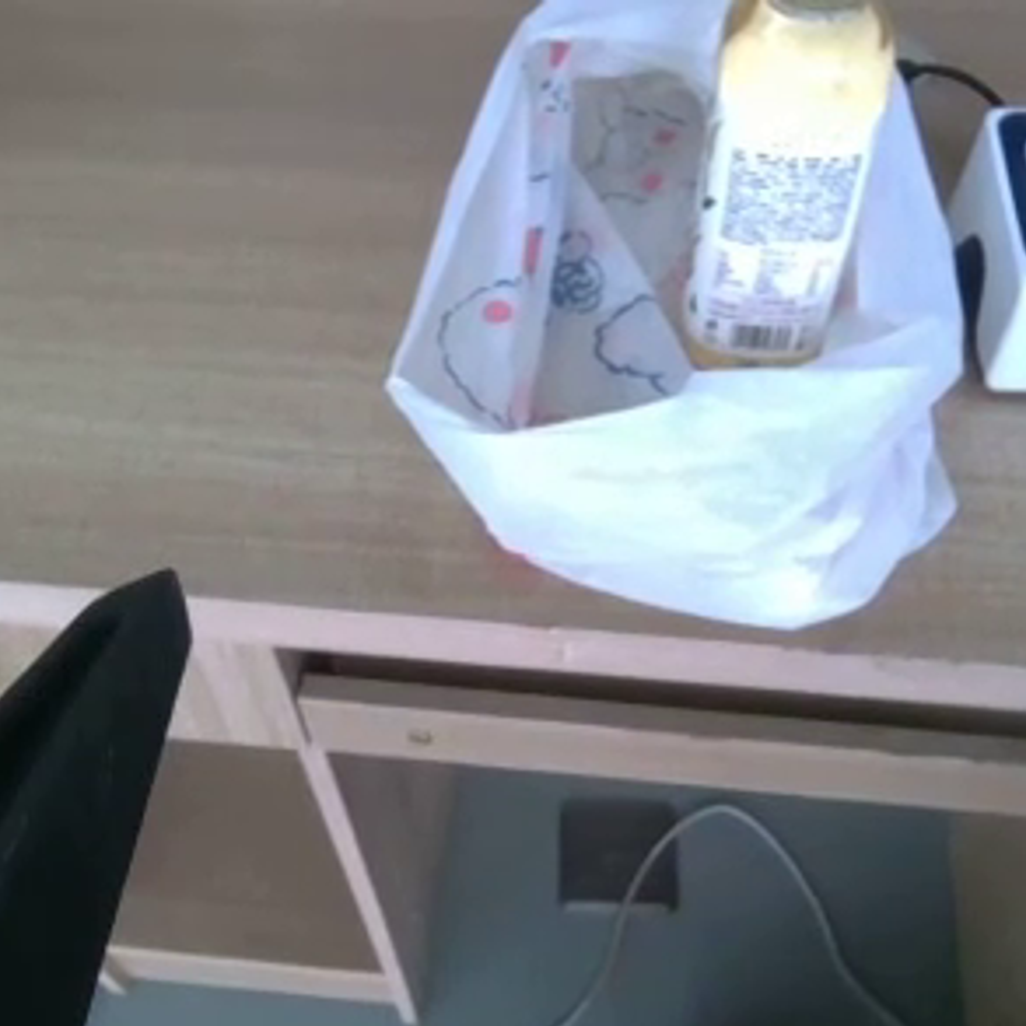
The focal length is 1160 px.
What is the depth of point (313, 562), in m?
0.427
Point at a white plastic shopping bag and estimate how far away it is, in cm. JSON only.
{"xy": [726, 495], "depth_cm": 35.8}
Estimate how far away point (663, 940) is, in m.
1.047
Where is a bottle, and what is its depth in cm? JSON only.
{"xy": [807, 64], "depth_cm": 37.3}
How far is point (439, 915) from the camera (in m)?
1.063
